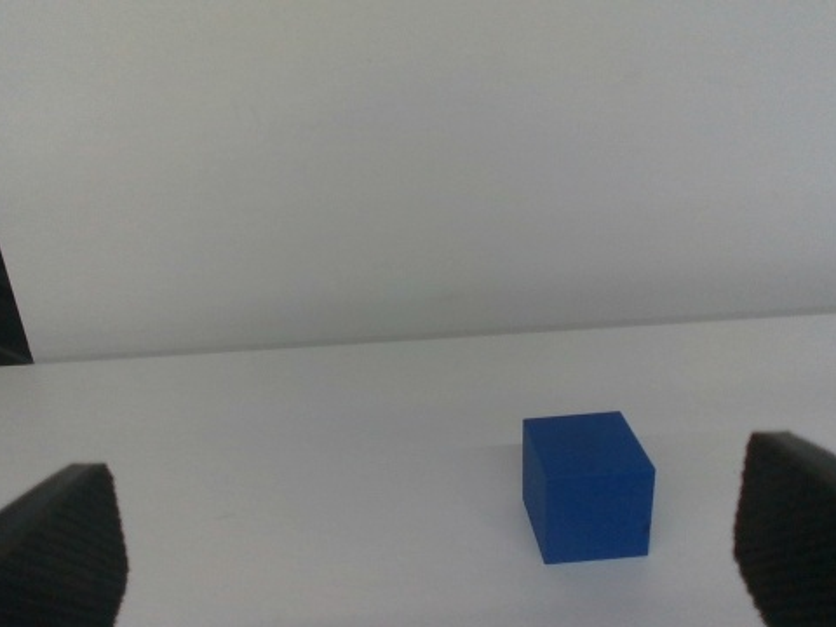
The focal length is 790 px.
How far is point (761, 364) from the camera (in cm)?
53.5
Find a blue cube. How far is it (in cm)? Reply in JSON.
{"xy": [589, 471], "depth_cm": 35.5}
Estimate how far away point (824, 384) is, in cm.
50.9
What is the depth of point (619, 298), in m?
0.64
